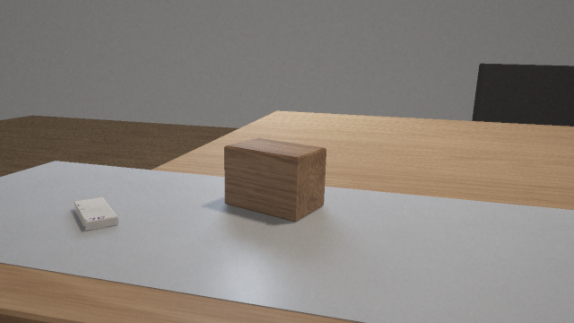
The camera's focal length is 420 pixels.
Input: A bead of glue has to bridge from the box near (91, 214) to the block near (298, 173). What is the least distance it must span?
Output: ~9.7 centimetres
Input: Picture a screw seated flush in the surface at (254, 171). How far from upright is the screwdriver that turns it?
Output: ~90 deg
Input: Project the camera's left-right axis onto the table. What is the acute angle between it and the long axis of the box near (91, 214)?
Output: ~56 deg
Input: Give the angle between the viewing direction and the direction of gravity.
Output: ~76 deg
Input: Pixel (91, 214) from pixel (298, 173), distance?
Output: ~17.3 centimetres
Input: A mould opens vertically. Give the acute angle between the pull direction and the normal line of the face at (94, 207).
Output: ~0 deg
